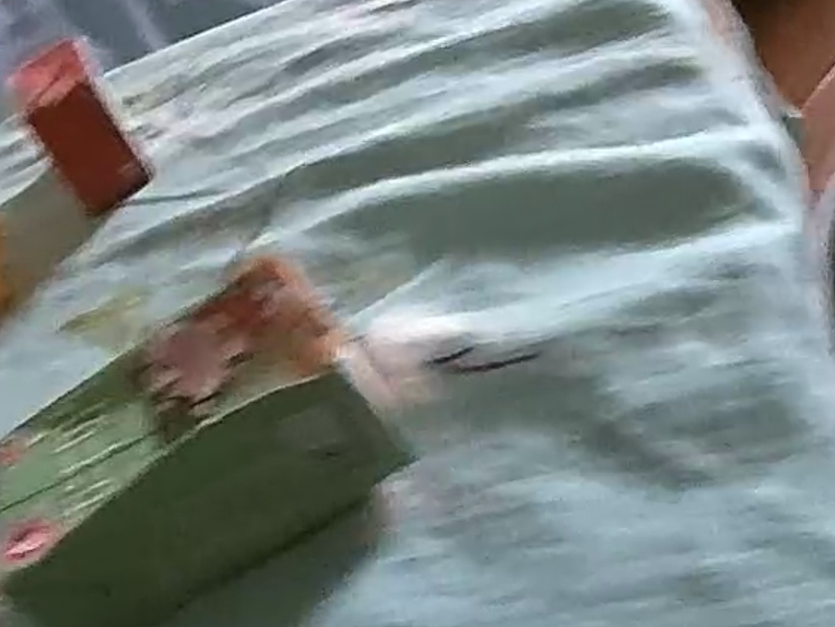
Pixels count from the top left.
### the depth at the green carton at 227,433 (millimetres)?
roughly 170 mm

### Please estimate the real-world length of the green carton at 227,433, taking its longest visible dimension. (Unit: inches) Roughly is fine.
roughly 3 in

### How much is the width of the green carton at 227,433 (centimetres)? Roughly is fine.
roughly 5 cm

